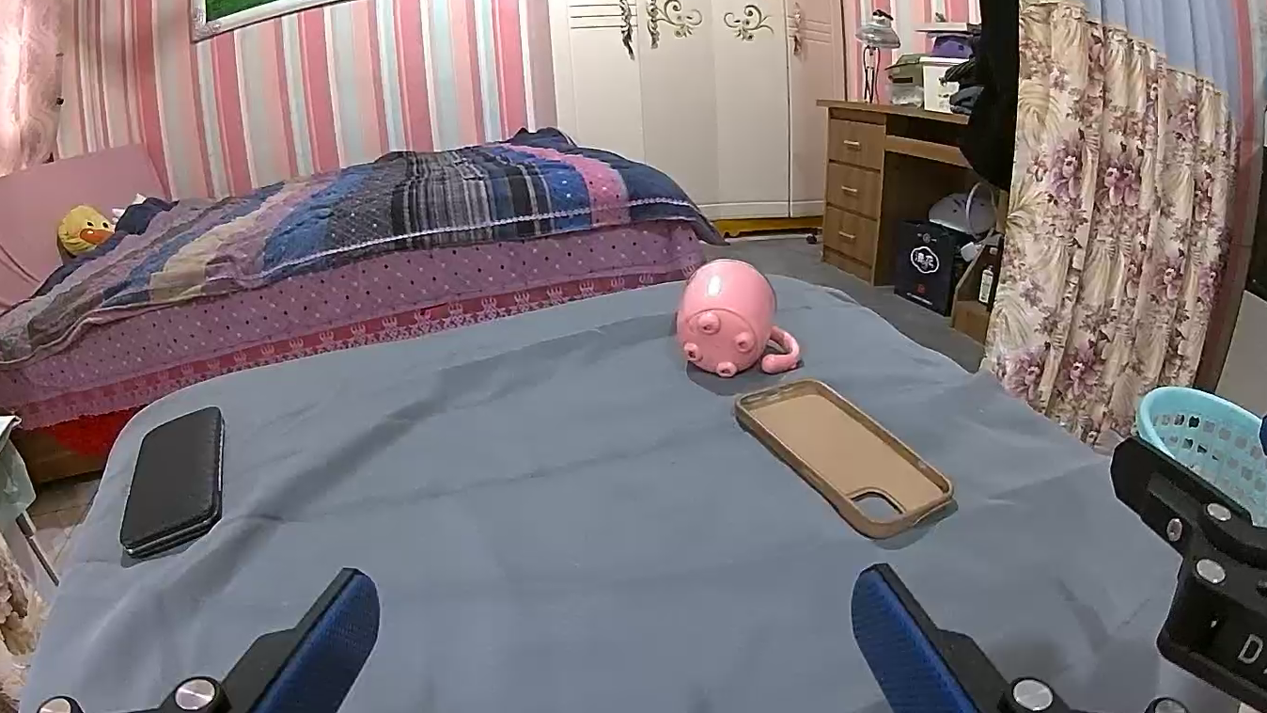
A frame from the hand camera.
Q1. Would denying that the pink pig mug is to the right of the black phone be a mistake?
A1. yes

Q2. Seen from the camera, which direction should I sweep my arm to get from the pink pig mug over to the black phone: right or left?
A2. left

Q3. Suppose the photo fades out column by column, beginning on the left. Is the tan phone case at (x=838, y=447) gone before the middle of the picture?
A3. no

Q4. If a horizontal line swept up the image from its bottom edge, which would it touch first, the black phone or the pink pig mug?
A4. the black phone

Q5. Does dragging the tan phone case at (x=838, y=447) leftward take it away from the middle of the image?
A5. no

Q6. If the image were displayed upside down on a monitor, which of the pink pig mug or the black phone would a viewer see further down the screen?
A6. the pink pig mug

